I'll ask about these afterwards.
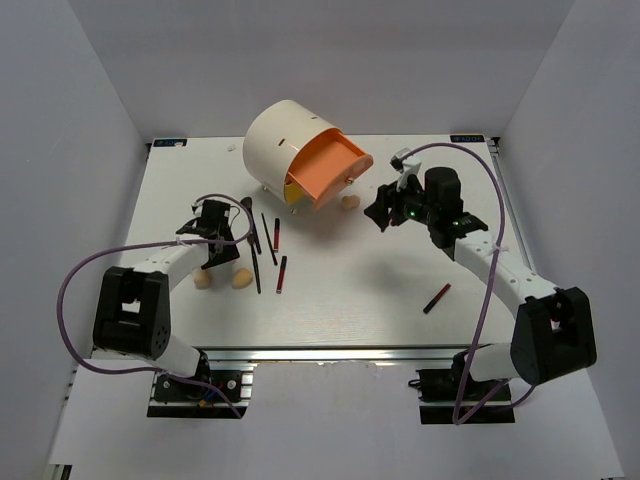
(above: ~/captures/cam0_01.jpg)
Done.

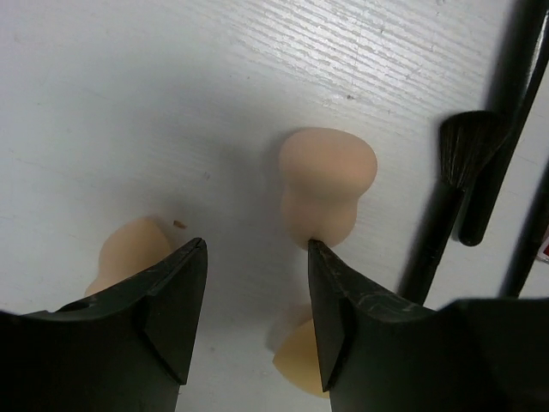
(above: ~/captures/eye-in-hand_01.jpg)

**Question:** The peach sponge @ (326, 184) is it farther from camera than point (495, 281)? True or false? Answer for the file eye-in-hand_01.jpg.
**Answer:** False.

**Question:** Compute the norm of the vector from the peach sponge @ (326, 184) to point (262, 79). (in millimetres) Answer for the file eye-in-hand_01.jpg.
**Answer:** 57 millimeters.

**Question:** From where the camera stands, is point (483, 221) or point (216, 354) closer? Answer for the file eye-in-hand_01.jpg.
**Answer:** Point (483, 221).

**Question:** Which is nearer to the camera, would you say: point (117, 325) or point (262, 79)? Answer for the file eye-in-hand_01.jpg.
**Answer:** Point (117, 325).

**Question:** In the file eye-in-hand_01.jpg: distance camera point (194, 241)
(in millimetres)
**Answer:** 140 millimeters.

